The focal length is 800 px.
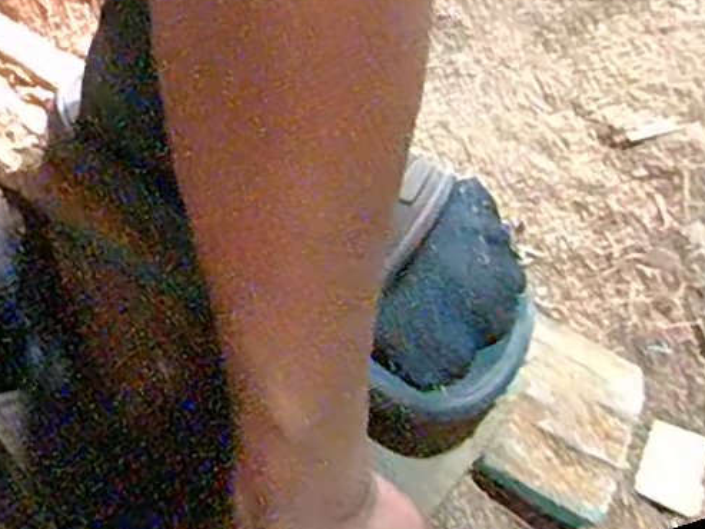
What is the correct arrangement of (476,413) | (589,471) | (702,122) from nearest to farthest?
(476,413) → (589,471) → (702,122)

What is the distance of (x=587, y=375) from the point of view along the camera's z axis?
41.3 cm

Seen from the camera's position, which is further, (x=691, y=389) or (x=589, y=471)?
(x=691, y=389)

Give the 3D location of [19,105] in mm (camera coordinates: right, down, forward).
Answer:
(-183, -88, 425)

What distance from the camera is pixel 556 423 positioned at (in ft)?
1.298

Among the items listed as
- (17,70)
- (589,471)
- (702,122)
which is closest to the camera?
(589,471)

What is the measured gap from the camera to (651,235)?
1.520 feet

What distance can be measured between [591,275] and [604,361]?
58 millimetres

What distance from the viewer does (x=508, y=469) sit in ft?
1.264

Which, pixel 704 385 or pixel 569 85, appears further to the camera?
pixel 569 85

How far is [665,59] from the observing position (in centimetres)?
51.8

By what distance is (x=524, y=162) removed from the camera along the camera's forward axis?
49.2cm

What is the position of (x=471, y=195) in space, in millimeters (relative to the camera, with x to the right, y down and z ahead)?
(51, -30, 347)

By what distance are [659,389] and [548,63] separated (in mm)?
218

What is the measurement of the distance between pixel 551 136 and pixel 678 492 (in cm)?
21.5

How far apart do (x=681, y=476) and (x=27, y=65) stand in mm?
421

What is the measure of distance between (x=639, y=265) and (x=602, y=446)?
0.376 feet

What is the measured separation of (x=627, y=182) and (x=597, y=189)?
0.017 m

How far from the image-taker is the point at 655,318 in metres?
0.452

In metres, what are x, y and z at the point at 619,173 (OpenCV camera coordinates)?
(0.158, -0.054, 0.486)

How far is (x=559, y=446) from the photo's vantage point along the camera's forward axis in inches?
15.42

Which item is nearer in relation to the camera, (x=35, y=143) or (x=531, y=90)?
(x=35, y=143)

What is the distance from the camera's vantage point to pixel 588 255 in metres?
0.468
